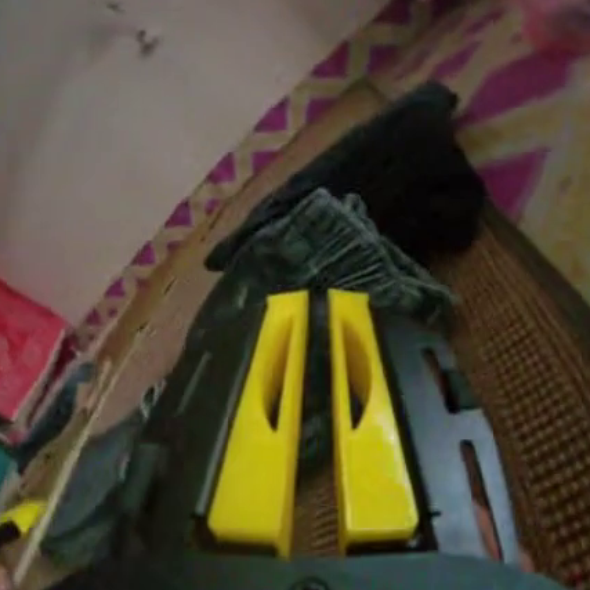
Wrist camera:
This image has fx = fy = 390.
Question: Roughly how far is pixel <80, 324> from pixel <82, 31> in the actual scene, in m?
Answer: Close to 2.588 meters.

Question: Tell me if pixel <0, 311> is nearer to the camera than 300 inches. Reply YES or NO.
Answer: YES.

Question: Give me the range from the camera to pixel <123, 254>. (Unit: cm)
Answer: About 299.4 centimeters from the camera.

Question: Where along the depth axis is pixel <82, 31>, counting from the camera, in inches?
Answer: Pixel <82, 31> sits about 74.9 inches away.

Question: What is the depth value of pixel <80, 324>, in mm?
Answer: The camera is 3496 millimeters from pixel <80, 324>.

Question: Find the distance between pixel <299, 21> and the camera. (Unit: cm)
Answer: 190.2 centimeters.

